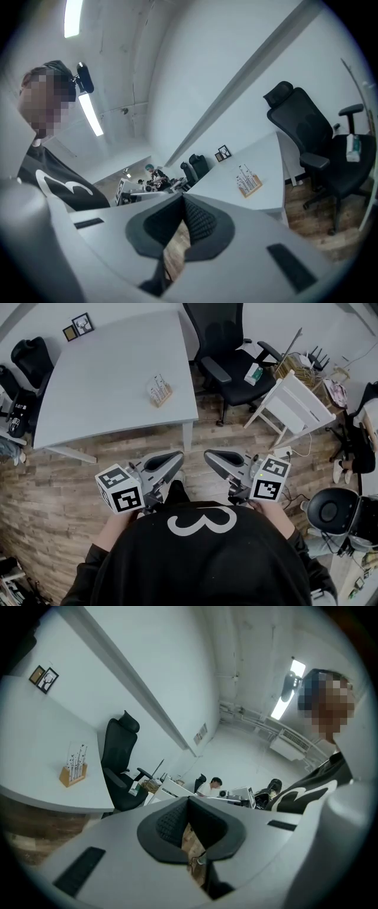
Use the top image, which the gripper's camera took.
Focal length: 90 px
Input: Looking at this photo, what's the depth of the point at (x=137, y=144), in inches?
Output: approximately 125.3 in
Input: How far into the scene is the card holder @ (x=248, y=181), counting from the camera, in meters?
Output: approximately 0.349 m
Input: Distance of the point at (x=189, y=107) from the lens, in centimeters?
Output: approximately 131.7 cm
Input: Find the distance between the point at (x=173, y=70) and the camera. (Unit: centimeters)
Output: approximately 120.1 cm
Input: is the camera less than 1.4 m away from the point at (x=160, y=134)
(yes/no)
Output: no
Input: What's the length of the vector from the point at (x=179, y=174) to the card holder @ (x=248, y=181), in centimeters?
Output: approximately 264.8 cm
